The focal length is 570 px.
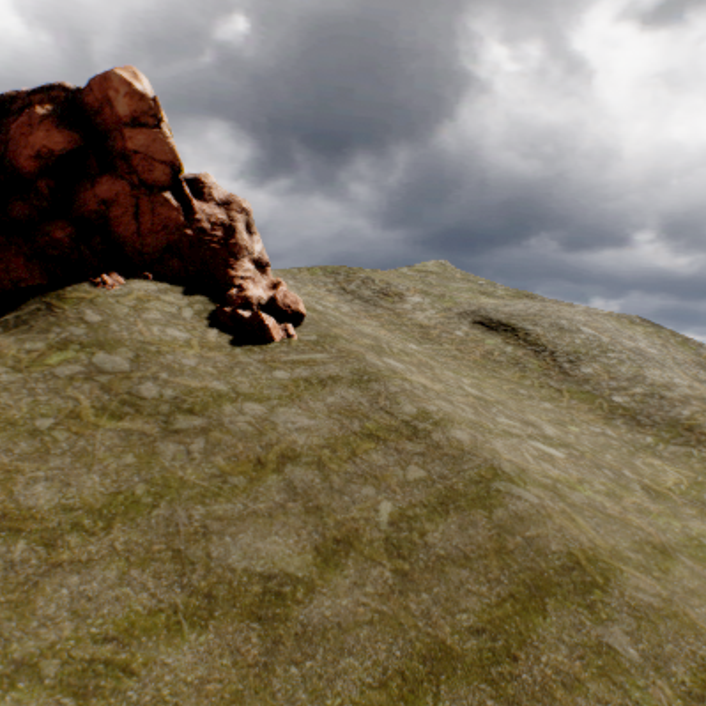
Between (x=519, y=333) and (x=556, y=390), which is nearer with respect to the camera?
(x=556, y=390)

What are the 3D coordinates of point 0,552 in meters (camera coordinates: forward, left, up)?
(11.47, 6.40, -3.64)

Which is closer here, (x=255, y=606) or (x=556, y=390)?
(x=255, y=606)

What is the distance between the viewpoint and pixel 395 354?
2395cm

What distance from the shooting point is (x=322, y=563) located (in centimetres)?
1252

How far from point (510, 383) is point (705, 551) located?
54.2ft

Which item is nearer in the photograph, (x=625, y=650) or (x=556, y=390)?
(x=625, y=650)

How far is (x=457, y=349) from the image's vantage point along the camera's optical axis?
1474 inches

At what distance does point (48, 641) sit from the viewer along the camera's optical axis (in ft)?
33.6

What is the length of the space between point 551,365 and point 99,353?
26.7 meters

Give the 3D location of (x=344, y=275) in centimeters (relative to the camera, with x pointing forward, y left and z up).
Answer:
(5232, 61, 727)

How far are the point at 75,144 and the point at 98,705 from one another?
19.4 metres

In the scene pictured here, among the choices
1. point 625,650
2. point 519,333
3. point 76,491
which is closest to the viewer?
point 625,650

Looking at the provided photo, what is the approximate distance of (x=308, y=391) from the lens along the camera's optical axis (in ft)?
60.4

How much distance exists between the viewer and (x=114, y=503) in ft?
42.9

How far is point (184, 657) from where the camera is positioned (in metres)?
10.4

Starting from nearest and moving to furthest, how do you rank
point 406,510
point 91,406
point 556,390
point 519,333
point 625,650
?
point 625,650 → point 406,510 → point 91,406 → point 556,390 → point 519,333

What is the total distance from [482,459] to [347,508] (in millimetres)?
4439

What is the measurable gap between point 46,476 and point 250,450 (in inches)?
176

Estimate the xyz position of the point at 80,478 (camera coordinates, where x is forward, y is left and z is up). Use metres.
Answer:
(13.48, 5.95, -2.74)

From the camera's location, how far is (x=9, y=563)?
11325 millimetres

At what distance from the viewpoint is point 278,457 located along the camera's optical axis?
50.3 feet

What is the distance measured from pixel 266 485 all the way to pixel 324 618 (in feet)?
12.7
